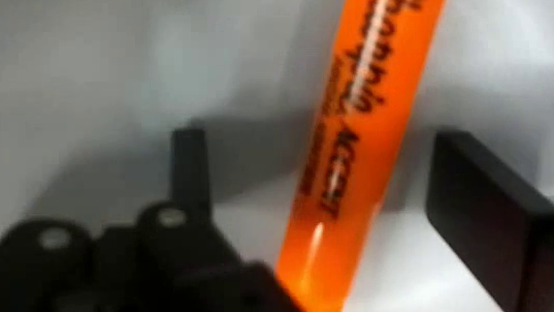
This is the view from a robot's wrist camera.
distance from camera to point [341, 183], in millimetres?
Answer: 163
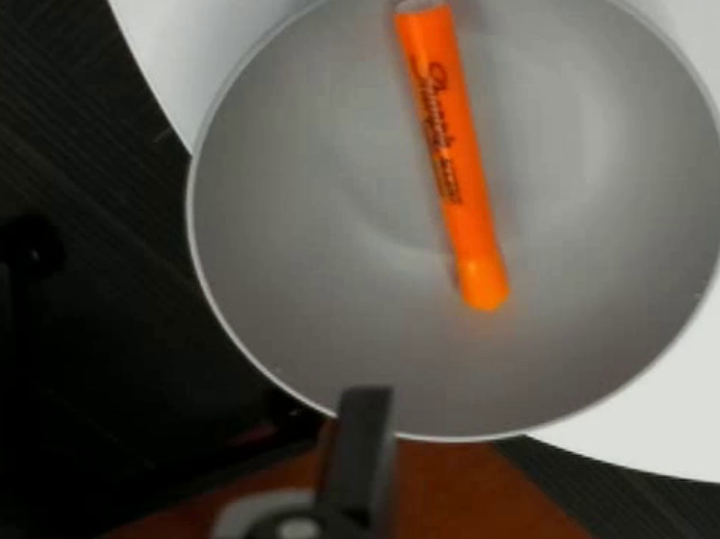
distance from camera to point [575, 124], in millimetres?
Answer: 389
